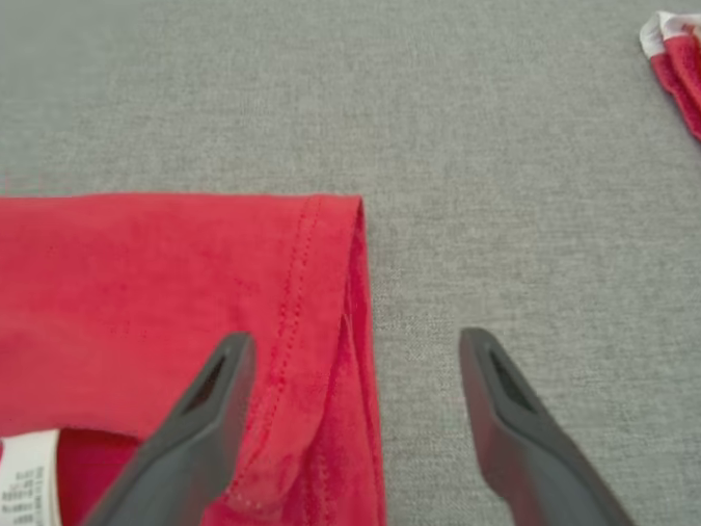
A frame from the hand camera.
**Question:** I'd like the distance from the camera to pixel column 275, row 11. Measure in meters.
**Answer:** approx. 0.262 meters

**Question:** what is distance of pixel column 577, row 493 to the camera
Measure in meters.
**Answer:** approx. 0.068 meters

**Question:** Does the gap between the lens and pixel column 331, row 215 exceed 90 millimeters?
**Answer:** yes

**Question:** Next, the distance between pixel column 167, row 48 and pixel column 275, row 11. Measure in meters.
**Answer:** approx. 0.057 meters

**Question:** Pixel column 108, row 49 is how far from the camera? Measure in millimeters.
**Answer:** approx. 244 millimeters

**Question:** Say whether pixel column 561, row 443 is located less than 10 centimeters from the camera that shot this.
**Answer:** yes

